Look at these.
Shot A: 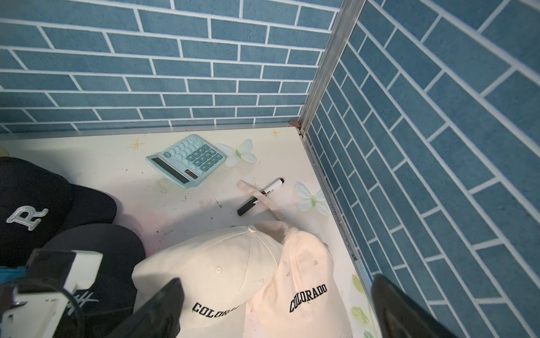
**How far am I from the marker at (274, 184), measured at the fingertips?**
42.3 centimeters

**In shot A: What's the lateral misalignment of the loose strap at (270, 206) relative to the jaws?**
0.9 centimeters left

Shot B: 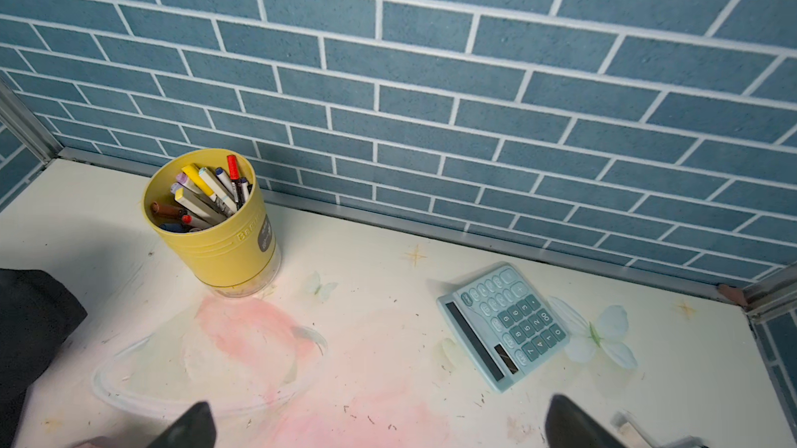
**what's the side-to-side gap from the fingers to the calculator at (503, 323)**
16.9 centimeters right

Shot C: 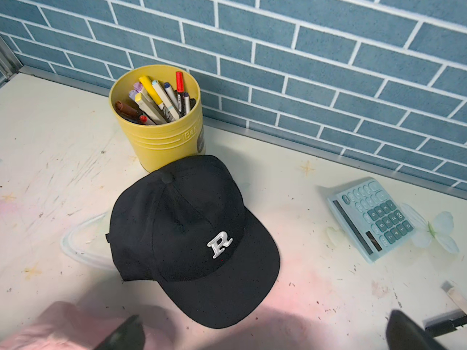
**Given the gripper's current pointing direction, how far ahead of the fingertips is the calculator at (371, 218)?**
30.7 centimeters

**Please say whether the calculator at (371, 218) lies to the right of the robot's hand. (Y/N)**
Y

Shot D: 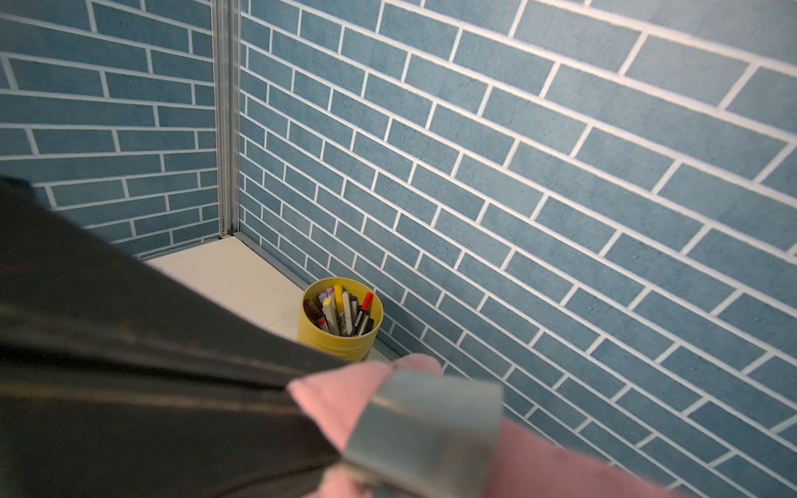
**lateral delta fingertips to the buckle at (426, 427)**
0.4 centimeters right

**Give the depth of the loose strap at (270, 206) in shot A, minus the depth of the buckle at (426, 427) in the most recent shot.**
42.2 centimeters

